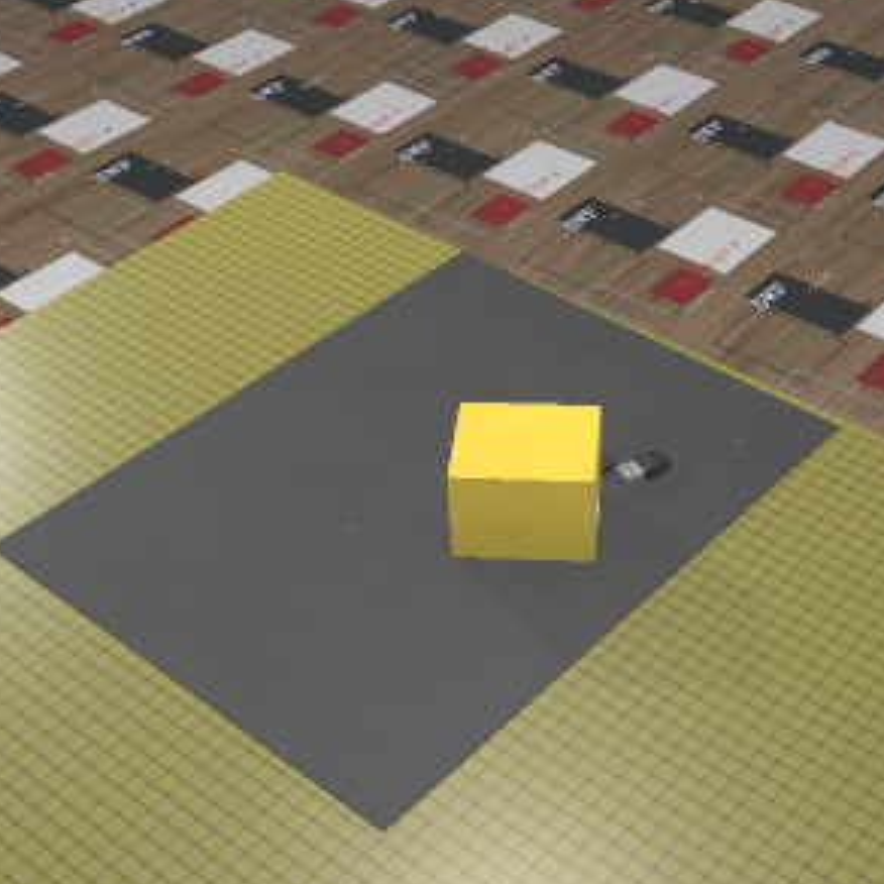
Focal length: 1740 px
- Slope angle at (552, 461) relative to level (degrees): 0
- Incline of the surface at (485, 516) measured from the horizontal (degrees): 90
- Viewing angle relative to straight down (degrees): 51
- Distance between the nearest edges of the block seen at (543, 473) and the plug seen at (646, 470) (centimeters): 1
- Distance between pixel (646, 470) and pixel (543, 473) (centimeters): 10
